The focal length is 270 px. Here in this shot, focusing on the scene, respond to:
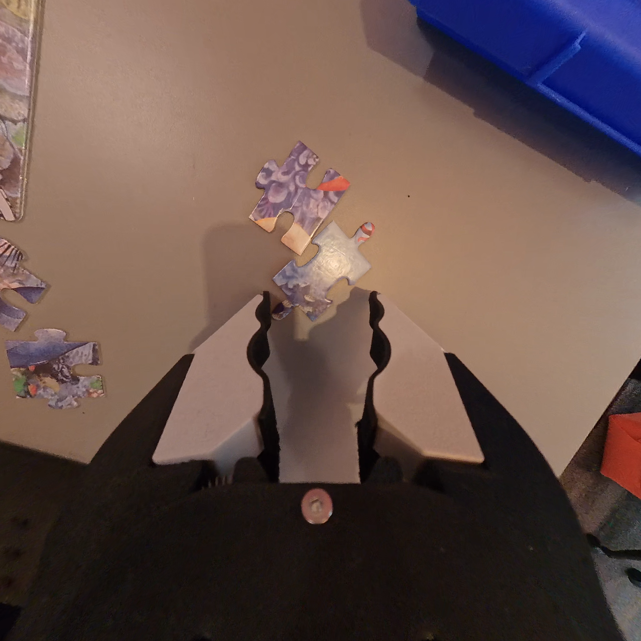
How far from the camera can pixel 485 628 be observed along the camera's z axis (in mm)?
37

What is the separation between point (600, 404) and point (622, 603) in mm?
2290

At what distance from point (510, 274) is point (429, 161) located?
3.29 inches

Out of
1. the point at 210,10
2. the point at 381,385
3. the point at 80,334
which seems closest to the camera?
the point at 381,385

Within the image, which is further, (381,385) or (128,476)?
(381,385)

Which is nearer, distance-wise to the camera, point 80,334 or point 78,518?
point 78,518

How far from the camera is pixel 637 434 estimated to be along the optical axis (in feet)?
3.389

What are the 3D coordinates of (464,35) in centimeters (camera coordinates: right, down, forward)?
(5.9, -11.7, 11.0)

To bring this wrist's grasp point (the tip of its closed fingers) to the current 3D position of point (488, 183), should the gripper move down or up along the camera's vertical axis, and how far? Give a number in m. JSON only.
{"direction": "up", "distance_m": 0.062}

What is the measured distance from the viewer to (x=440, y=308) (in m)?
0.165

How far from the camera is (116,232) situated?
5.54 inches

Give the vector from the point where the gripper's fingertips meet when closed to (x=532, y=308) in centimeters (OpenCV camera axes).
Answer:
(13.3, 0.7, 1.7)

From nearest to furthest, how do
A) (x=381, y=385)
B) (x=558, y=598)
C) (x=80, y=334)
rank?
1. (x=558, y=598)
2. (x=381, y=385)
3. (x=80, y=334)

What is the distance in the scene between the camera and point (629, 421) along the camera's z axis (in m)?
1.069

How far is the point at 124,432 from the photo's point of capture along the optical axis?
0.215ft

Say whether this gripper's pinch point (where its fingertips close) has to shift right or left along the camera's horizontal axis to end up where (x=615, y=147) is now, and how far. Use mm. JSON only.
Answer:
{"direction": "right", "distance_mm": 165}

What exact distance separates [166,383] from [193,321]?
0.082 meters

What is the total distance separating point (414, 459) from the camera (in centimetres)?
6.5

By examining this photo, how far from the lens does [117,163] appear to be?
134mm

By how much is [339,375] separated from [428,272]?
0.270ft

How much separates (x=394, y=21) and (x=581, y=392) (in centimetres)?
24.8

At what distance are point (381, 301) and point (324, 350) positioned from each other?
0.057m

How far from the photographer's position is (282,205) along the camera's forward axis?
0.144m

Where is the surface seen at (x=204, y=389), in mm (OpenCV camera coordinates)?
(-33, 20, 77)

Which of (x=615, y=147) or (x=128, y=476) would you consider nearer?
(x=128, y=476)

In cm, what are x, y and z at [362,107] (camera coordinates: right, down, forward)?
(2.1, -10.9, 13.7)

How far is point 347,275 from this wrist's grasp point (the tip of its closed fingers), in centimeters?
1.9
